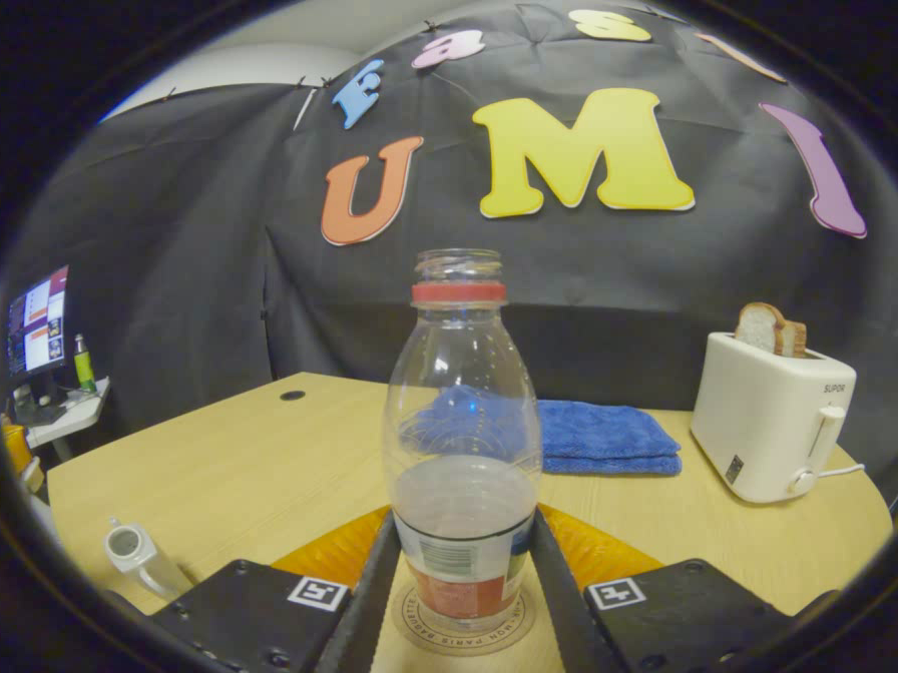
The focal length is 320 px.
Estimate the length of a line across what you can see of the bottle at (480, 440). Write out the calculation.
Physical size ≈ 5.2 cm
Opposite edges: (383, 440), (540, 440)
Size in the image = 540 - 383 = 157 px
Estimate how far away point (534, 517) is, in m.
0.119
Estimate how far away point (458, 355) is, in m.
0.094
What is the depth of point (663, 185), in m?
0.352
